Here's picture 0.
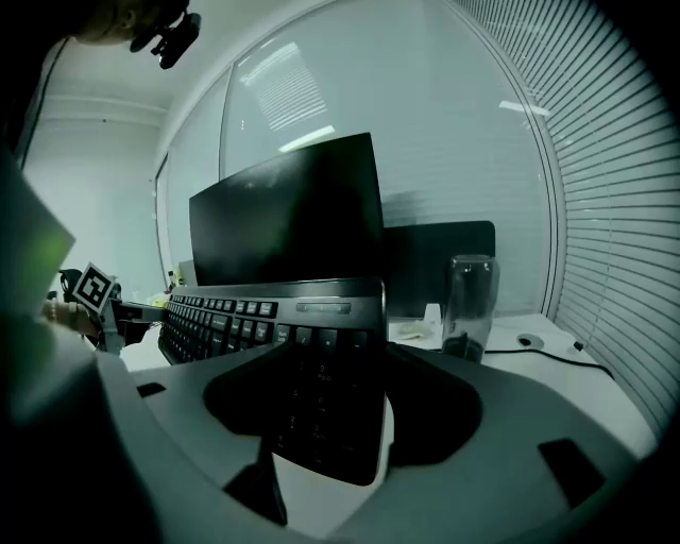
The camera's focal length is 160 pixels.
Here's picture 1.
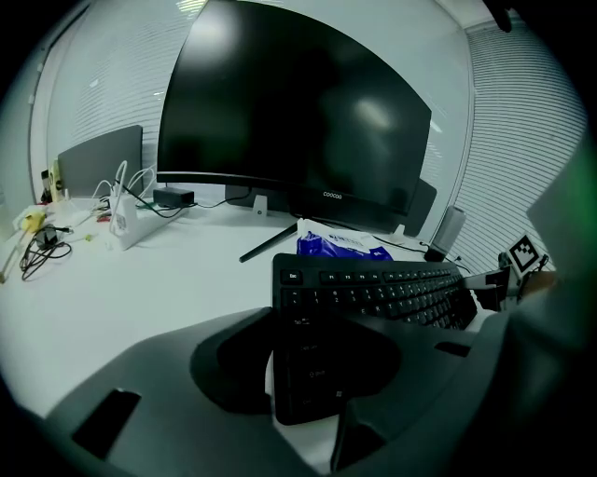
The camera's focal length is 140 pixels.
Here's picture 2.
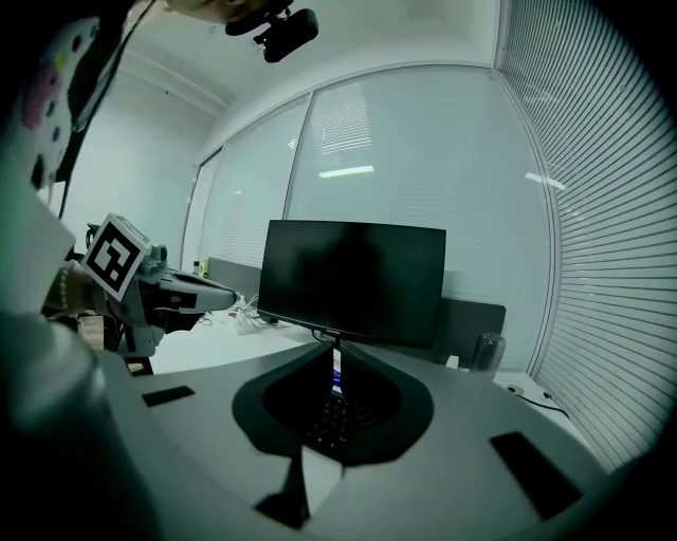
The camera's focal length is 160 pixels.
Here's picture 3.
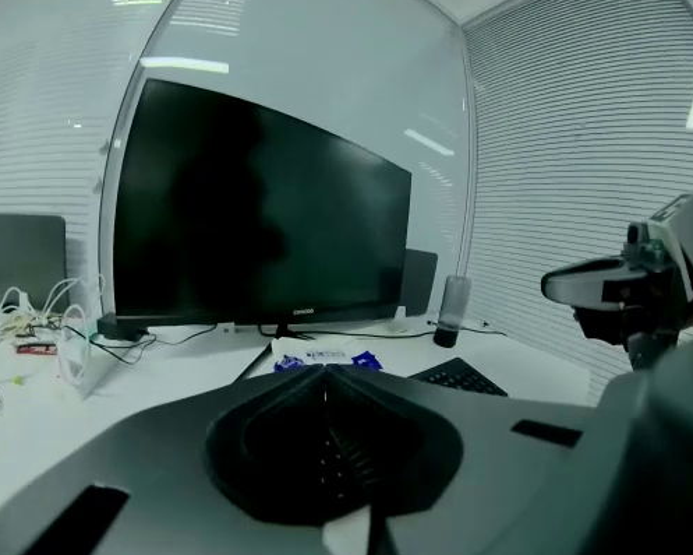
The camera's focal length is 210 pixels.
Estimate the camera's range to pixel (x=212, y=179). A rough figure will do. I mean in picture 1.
around 182 millimeters

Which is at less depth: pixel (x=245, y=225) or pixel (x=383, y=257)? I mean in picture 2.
pixel (x=383, y=257)

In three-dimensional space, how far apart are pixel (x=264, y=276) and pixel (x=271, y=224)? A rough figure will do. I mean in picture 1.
around 173 millimeters

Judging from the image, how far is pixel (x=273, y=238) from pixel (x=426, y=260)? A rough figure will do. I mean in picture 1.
around 500 millimeters

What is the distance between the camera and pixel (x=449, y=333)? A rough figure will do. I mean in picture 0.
around 197 millimeters

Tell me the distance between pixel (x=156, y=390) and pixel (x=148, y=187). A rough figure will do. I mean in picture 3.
around 298 millimeters

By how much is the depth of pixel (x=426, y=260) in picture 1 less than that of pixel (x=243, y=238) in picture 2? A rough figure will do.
676 millimeters

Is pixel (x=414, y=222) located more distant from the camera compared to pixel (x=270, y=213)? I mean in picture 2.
no

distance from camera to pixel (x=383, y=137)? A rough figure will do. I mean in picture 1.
around 242 millimeters

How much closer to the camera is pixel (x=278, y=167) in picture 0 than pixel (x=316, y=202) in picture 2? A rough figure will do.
447 millimeters

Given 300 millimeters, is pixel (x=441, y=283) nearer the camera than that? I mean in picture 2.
no

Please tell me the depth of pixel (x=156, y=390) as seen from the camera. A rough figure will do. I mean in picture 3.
around 226 millimeters

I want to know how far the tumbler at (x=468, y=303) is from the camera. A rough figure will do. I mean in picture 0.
around 171 millimeters

